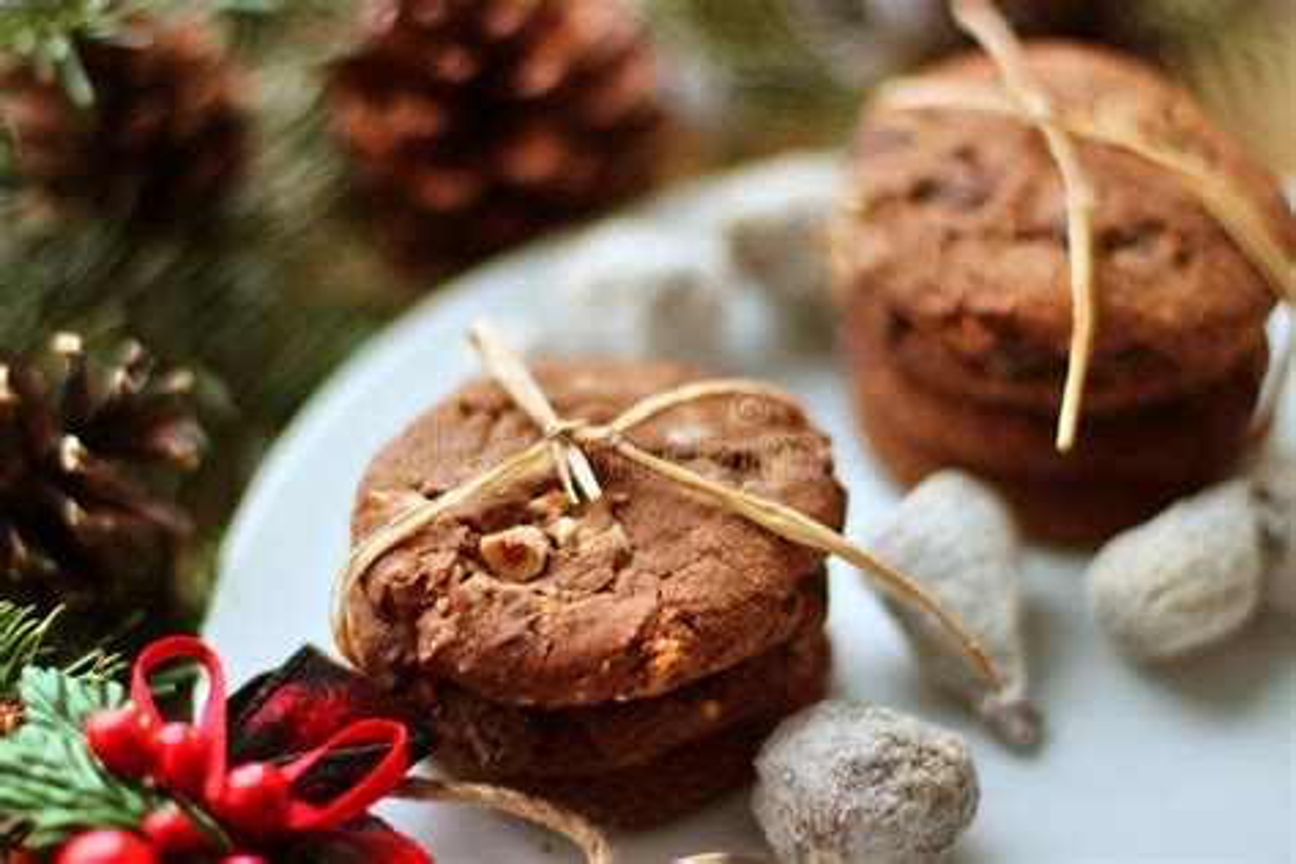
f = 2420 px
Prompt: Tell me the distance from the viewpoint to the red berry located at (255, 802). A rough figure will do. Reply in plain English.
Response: Looking through the camera, the red berry located at (255, 802) is about 31 cm away.

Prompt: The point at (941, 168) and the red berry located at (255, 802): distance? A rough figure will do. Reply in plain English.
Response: distance from the point at (941, 168) to the red berry located at (255, 802) is roughly 16 cm

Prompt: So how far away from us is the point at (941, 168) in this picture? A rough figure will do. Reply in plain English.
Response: The photo places the point at (941, 168) at a depth of 40 cm.

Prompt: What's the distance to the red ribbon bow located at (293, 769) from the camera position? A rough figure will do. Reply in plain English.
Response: The depth at the red ribbon bow located at (293, 769) is 32 cm.

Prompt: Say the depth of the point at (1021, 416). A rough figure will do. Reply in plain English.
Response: The camera sees the point at (1021, 416) at a depth of 38 cm.

